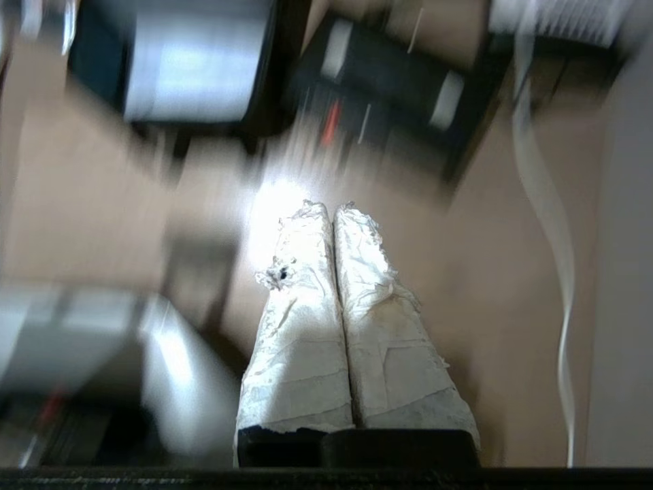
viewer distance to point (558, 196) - 75.7cm
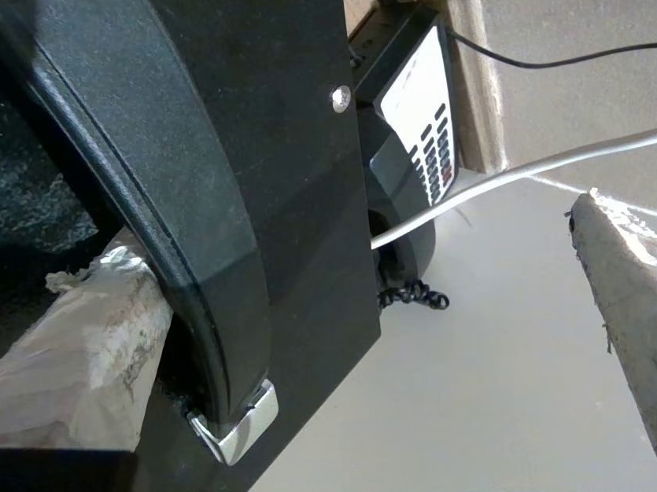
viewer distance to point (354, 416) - 47.3cm
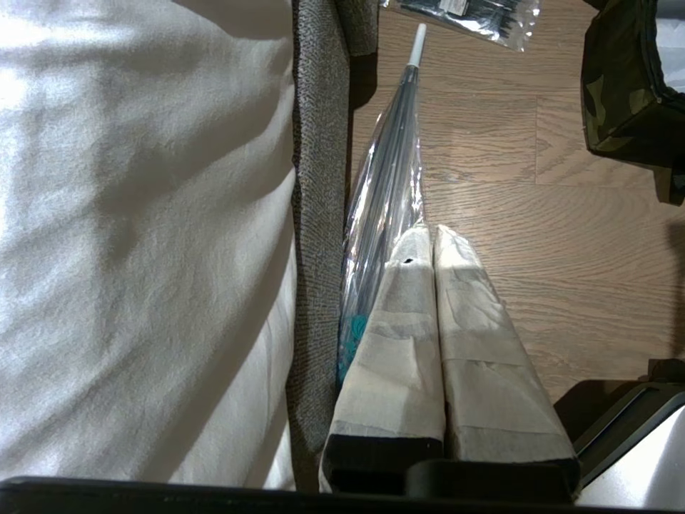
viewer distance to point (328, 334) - 45.7cm
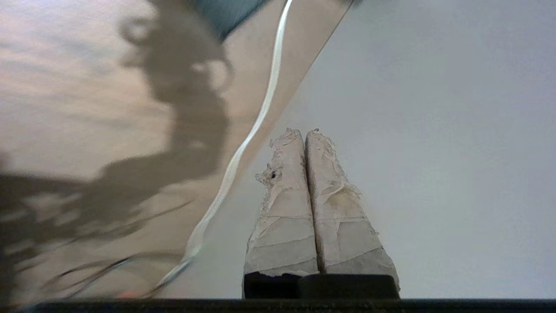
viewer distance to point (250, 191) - 73.9cm
